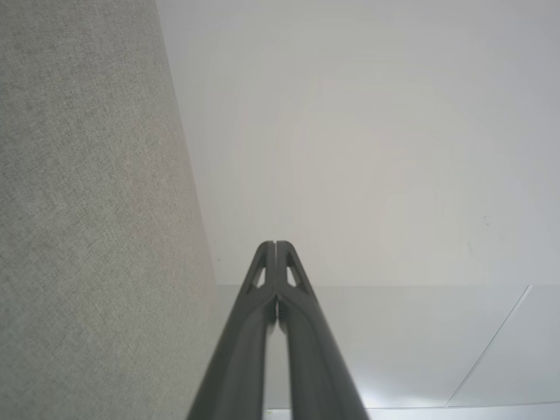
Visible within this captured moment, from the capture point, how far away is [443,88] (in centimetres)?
38.6

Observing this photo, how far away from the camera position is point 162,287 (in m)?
0.289

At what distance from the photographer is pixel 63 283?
0.536ft

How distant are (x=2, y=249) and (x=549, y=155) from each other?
0.680m

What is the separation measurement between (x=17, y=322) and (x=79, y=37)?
173mm

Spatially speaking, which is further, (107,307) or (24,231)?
(107,307)

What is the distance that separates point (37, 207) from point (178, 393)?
28.6 cm

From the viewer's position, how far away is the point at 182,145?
366mm

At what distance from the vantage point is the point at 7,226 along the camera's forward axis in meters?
0.131

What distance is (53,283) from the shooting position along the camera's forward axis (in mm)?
157

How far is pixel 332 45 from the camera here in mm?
388

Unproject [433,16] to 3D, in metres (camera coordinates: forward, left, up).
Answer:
(0.371, -0.207, 0.261)

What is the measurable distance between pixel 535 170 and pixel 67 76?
0.642 metres

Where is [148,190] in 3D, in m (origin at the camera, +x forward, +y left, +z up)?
(0.261, 0.122, 0.018)

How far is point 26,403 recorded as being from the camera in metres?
0.142

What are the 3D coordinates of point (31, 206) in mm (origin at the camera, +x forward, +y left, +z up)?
(142, 128, 2)

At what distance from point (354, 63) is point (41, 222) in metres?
0.393

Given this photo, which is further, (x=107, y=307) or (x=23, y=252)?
(x=107, y=307)

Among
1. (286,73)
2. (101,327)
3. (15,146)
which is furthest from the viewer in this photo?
(286,73)

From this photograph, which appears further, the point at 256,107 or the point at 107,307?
the point at 256,107

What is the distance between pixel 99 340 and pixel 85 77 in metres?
0.179

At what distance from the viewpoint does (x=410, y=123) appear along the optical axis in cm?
40.5

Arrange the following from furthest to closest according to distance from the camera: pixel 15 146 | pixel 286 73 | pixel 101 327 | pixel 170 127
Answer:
pixel 286 73
pixel 170 127
pixel 101 327
pixel 15 146
